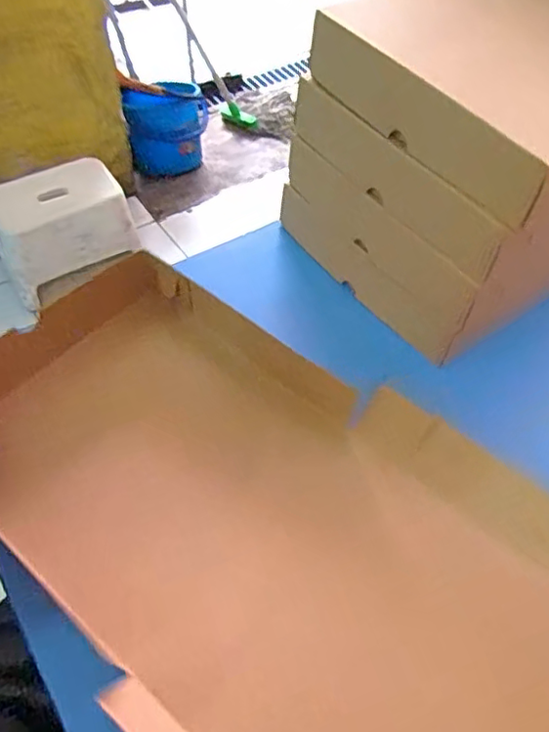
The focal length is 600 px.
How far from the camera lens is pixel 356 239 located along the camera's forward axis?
52.1cm

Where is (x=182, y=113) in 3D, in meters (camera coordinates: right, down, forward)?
(-0.276, -0.762, 1.790)

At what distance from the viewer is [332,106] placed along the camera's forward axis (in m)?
0.455

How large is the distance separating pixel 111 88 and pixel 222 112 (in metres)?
0.816

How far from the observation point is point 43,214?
1.426m

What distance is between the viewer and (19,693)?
51.2 cm

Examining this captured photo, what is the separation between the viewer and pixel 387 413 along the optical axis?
0.449 metres

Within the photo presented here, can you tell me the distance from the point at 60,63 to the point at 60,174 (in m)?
0.250

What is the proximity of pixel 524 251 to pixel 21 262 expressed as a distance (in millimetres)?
1377

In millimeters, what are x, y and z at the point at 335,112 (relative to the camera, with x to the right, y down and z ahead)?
(48, -198, 458)

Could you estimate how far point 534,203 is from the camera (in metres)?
0.369

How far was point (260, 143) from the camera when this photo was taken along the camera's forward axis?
2070mm

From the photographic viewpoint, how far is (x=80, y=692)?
14.12 inches

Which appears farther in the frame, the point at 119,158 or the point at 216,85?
the point at 216,85

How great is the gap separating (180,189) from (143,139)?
17.9 centimetres

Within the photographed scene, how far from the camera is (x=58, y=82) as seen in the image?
1418mm

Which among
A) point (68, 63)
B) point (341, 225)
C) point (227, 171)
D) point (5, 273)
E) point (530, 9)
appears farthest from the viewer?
point (227, 171)

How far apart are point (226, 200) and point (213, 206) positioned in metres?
0.044

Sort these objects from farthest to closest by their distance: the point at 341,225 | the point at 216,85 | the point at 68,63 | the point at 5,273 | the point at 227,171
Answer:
the point at 216,85, the point at 227,171, the point at 5,273, the point at 68,63, the point at 341,225

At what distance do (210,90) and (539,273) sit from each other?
2.094 meters

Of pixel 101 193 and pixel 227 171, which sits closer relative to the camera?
pixel 101 193

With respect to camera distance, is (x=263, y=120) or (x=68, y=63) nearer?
(x=68, y=63)

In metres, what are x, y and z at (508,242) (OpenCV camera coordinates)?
(0.157, -0.083, 0.393)
